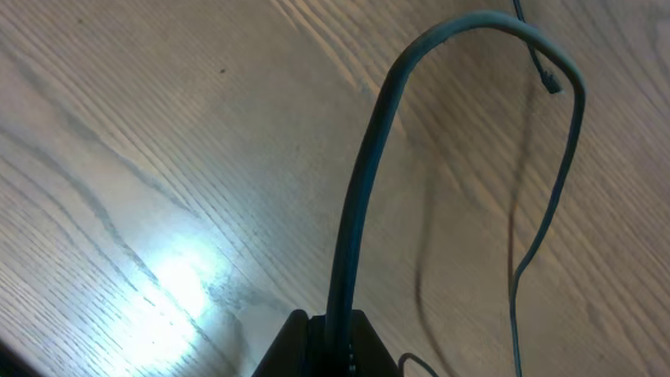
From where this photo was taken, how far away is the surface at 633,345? Approximately 38.1 centimetres.
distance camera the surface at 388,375 It's 6.4 centimetres away.
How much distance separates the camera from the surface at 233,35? Around 34.6 centimetres.
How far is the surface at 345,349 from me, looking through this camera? Roughly 7.9 centimetres from the viewpoint.
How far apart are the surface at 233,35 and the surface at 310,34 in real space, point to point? About 6.8 centimetres, straight-line.
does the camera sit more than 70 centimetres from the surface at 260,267 no
